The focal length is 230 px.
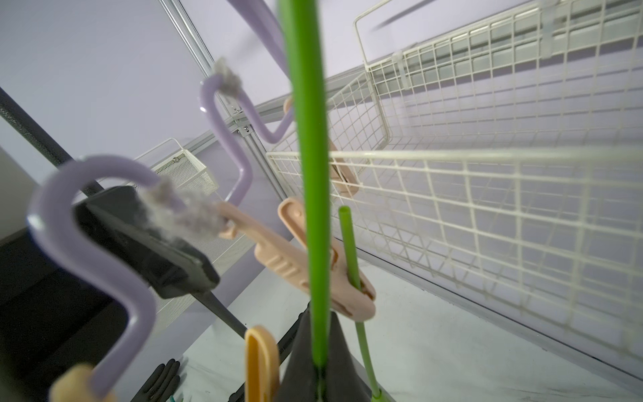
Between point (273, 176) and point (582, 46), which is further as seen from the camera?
point (273, 176)

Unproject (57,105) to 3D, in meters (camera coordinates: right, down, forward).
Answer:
(-0.508, -0.166, 0.438)

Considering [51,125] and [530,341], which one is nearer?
[530,341]

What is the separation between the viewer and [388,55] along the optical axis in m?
0.245

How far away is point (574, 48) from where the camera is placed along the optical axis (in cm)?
13.7

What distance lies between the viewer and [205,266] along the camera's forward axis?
0.089 metres

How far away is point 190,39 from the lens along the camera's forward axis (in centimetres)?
53.8

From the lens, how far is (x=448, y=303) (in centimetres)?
40.8

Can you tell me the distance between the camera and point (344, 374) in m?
0.063

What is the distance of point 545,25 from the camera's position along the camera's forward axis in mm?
140

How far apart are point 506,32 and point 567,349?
0.395 m

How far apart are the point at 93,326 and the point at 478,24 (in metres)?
0.296

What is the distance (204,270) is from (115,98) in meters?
0.602

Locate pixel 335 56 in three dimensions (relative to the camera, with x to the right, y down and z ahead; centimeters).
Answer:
(2.4, -17.3, 29.7)

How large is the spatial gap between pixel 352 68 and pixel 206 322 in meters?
0.736

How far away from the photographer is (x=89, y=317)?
116 mm

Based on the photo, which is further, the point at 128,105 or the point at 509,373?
the point at 128,105
